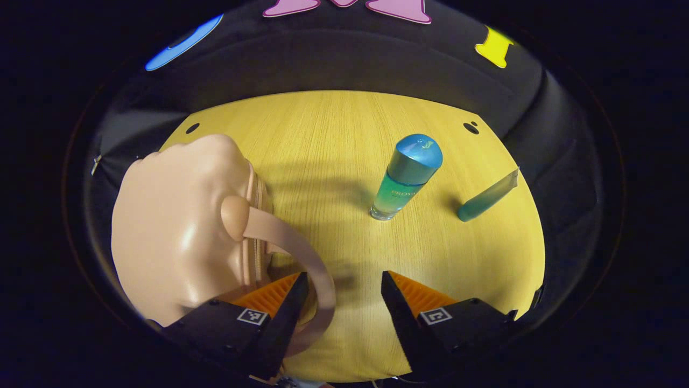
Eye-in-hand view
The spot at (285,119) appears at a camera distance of 33.7cm.
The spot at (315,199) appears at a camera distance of 24.5cm.
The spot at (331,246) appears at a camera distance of 21.3cm.
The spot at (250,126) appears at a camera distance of 32.6cm.
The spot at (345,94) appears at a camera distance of 40.4cm.
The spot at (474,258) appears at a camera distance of 20.7cm.
